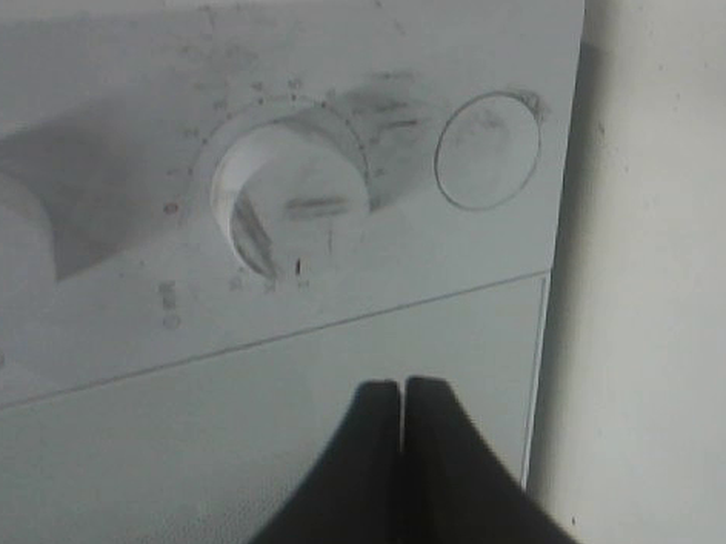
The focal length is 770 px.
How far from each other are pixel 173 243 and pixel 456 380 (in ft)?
0.37

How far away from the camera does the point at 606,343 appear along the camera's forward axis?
26.3 centimetres

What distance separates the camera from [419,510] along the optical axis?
9.2cm

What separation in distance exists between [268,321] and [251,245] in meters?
0.04

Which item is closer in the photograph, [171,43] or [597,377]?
[171,43]

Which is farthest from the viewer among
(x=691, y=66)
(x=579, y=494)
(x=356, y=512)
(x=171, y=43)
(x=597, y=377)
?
(x=579, y=494)

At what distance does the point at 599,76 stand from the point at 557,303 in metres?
0.09

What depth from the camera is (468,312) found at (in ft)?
0.82

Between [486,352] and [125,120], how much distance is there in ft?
0.47

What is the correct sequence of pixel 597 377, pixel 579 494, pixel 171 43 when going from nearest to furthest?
pixel 171 43
pixel 597 377
pixel 579 494

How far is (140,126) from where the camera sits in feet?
0.59

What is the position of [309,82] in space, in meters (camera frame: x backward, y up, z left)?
(-0.190, 0.047, 0.013)

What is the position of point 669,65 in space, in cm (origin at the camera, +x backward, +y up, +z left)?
(-21.0, 5.8, -8.6)

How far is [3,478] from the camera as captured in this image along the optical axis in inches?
8.35

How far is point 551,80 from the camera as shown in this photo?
219mm

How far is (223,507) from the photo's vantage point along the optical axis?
0.25 meters

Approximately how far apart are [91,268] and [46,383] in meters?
0.03

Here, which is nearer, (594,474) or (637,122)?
(637,122)

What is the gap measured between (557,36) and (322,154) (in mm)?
81

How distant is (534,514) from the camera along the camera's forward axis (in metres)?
0.08

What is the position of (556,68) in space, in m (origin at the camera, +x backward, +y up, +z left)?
(-0.217, 0.059, -0.056)

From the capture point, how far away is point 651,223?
230 mm

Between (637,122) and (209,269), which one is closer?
(209,269)
